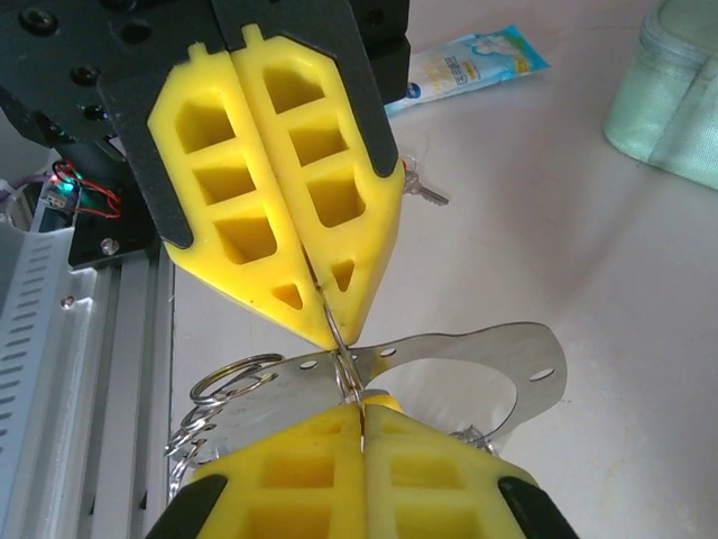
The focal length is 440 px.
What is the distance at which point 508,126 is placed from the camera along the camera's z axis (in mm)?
387

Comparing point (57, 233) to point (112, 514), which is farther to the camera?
point (57, 233)

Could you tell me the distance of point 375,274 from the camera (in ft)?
0.31

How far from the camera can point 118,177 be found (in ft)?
1.17

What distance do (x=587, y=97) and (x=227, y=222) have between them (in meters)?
0.42

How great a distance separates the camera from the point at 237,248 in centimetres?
9.5

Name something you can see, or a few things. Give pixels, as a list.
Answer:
- keyring (471, 350)

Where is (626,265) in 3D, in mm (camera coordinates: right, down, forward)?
(181, -3, 293)

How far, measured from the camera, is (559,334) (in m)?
0.27

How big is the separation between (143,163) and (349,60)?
1.83 inches

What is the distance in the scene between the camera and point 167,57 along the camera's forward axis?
89 mm

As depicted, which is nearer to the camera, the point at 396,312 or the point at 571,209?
the point at 396,312

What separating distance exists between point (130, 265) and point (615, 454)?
1.139 feet

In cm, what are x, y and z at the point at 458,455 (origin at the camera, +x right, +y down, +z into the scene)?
(1.6, 3.0, 7.0)

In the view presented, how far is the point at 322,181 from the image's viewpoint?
3.55 inches

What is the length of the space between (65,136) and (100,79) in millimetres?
277

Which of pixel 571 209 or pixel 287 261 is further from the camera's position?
pixel 571 209

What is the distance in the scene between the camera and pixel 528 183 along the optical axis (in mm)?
345
